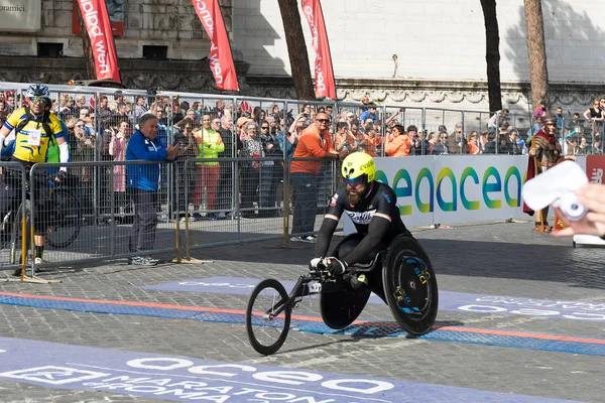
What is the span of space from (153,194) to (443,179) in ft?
23.5

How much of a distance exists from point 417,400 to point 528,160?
46.9ft

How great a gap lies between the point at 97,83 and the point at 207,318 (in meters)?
12.5

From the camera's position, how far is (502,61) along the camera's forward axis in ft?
138

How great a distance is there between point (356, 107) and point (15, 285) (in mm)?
9830

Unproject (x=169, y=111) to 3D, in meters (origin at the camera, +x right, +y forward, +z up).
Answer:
(-2.18, 19.45, 1.48)

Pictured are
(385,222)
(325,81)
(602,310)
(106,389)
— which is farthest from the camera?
(325,81)

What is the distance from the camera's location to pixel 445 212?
20.7 meters

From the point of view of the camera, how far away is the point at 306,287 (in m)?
9.16

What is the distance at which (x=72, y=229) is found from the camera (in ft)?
45.6

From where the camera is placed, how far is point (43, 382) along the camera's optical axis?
7.77 meters

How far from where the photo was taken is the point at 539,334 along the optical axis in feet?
32.5

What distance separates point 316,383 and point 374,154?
44.9ft

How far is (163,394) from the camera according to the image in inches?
292

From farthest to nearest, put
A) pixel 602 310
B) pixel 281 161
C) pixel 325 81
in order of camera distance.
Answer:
pixel 325 81 → pixel 281 161 → pixel 602 310

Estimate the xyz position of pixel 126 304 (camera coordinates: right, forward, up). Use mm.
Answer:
(-1700, 11453, -999)

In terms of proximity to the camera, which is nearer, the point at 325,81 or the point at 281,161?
the point at 281,161

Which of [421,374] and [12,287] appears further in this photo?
[12,287]

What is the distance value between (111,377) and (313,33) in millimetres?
22930

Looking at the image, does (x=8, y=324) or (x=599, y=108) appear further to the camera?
(x=599, y=108)

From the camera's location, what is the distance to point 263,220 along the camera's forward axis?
1736 centimetres

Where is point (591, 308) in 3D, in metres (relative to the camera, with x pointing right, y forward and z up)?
(2.85, 11.70, -1.06)

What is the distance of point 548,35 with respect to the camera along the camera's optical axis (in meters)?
42.2
